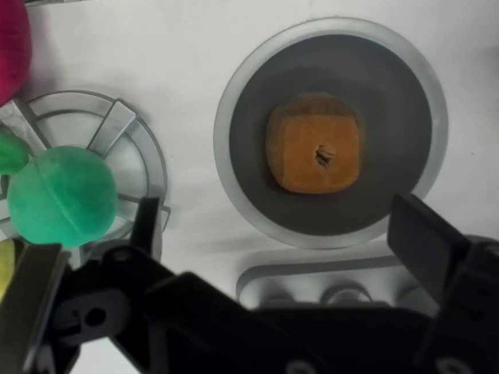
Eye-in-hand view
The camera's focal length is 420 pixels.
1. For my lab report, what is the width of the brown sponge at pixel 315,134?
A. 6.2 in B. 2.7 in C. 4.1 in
B. 2.7 in
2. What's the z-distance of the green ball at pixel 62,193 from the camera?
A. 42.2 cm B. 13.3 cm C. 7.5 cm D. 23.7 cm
D. 23.7 cm
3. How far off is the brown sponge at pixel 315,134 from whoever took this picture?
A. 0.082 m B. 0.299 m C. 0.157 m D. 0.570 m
B. 0.299 m
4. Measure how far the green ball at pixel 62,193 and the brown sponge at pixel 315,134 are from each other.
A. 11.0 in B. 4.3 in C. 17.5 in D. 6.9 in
D. 6.9 in
